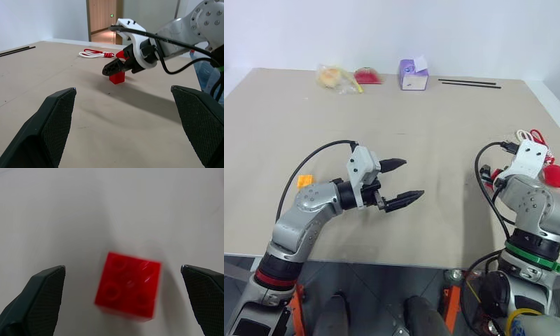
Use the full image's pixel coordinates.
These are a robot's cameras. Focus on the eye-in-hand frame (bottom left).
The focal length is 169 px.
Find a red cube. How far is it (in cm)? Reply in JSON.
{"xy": [129, 285], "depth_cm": 9.0}
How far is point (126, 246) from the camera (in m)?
0.125
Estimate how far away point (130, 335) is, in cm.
10.1
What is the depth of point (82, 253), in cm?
12.6
